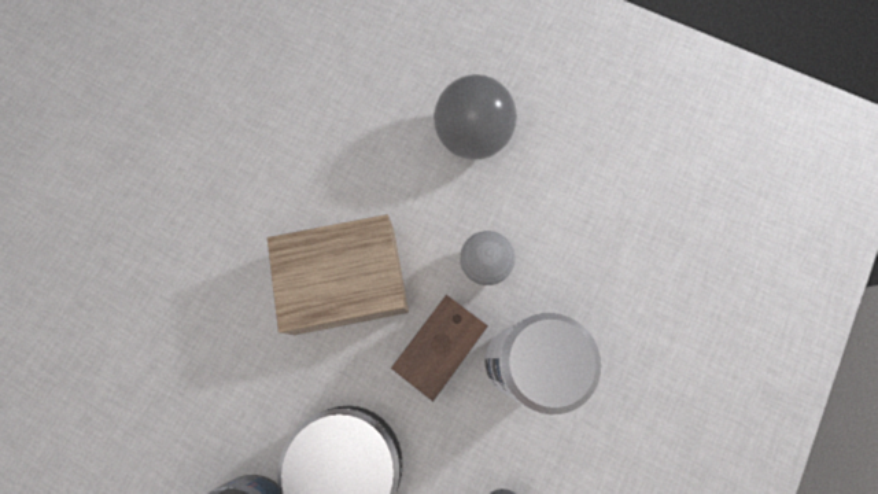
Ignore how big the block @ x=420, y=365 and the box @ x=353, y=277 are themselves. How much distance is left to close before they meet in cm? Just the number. 1.8
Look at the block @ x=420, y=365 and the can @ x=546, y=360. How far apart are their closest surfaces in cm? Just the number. 0.9
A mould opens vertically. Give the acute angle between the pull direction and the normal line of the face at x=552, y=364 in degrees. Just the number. 0
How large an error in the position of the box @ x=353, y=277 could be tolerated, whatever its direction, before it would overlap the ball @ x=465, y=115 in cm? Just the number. 7.3
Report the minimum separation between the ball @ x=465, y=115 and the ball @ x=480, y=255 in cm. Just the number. 5.9
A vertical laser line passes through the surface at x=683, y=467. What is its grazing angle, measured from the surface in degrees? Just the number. 90
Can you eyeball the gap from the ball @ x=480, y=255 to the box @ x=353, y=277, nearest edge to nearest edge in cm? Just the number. 4.7
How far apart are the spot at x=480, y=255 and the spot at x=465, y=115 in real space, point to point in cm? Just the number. 10.4
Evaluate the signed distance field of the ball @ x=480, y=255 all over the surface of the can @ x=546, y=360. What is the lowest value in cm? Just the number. 3.5
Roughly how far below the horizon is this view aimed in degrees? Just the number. 77
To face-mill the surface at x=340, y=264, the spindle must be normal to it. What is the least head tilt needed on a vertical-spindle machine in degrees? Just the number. 0
